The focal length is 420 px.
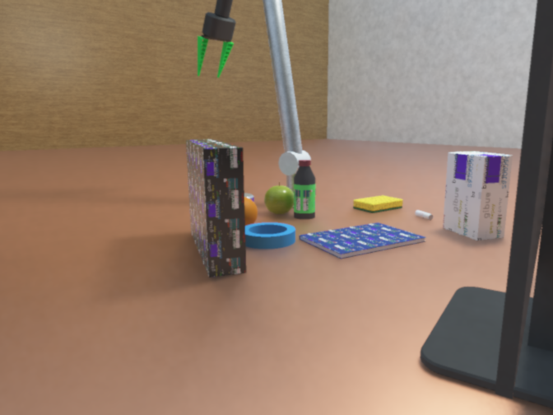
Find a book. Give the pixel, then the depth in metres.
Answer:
(360, 240), 0.787 metres

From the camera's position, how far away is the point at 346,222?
95.9cm

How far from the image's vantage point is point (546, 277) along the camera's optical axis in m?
0.389

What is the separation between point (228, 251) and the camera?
0.636 m

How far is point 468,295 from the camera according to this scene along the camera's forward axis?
1.739ft

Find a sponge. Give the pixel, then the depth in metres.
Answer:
[378,204], 1.055 metres

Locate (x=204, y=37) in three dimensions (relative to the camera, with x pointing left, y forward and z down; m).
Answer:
(0.200, 1.174, -0.473)

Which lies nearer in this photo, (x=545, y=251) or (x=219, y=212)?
(x=545, y=251)

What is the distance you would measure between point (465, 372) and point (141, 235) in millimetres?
685

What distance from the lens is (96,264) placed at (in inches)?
27.64

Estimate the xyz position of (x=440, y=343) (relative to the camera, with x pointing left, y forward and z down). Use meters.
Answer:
(-0.166, 0.416, 0.138)

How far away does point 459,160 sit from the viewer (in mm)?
835

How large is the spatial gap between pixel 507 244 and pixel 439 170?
1.239m

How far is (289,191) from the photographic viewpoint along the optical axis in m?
1.033

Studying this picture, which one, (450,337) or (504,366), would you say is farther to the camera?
(450,337)

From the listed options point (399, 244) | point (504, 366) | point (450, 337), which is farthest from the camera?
point (399, 244)

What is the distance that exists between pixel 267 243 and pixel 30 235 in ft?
1.675

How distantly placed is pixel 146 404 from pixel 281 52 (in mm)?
932

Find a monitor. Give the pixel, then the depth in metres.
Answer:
(477,313), 0.480 metres

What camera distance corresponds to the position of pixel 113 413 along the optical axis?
344 millimetres
